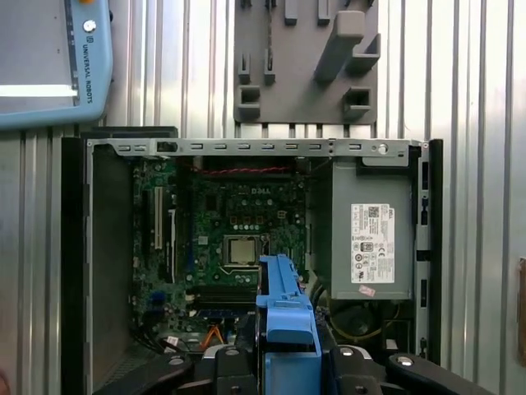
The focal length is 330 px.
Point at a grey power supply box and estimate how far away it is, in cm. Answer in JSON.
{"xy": [371, 230], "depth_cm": 31.7}
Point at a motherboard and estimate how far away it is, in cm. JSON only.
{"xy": [235, 238], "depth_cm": 45.5}
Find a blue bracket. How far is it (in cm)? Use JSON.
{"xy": [284, 304], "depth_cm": 14.5}
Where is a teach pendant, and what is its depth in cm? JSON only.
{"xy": [48, 57], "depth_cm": 44.3}
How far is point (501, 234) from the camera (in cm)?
47.1
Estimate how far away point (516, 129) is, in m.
0.470
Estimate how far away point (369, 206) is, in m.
0.317
